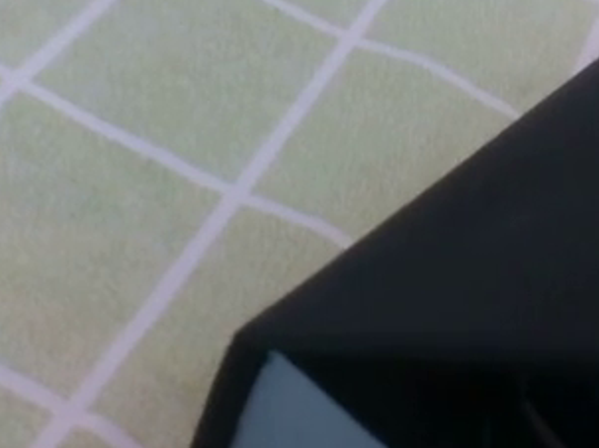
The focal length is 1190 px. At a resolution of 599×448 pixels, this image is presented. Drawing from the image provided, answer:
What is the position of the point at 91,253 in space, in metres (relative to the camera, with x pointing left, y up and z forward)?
(0.029, -0.004, 0.166)

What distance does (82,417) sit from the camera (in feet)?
0.489

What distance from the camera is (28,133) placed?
0.178 meters

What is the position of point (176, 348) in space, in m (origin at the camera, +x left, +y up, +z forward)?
(0.016, -0.017, 0.159)

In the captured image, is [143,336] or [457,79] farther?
[457,79]

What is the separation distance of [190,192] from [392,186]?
3.3 centimetres

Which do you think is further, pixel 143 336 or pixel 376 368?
pixel 143 336

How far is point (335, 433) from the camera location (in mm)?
111

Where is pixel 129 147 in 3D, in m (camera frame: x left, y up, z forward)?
(0.026, 0.012, 0.182)

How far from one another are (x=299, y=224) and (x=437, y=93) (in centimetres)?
4.3

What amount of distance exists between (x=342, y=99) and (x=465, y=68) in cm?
2.7

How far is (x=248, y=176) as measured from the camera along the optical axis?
0.603 feet

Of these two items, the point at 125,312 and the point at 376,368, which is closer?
the point at 376,368

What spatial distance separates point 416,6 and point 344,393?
129 millimetres

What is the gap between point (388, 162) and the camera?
7.61 inches

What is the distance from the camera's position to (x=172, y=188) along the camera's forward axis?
0.584 feet

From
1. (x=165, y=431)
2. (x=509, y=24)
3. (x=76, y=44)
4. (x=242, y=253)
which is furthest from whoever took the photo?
(x=509, y=24)

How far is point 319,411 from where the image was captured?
0.363 ft

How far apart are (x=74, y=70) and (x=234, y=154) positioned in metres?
0.030

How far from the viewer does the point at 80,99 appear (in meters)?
0.185

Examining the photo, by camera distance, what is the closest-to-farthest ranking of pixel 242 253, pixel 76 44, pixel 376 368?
pixel 376 368, pixel 242 253, pixel 76 44

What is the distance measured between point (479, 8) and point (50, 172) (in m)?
0.095

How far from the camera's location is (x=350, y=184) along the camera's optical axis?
188 mm
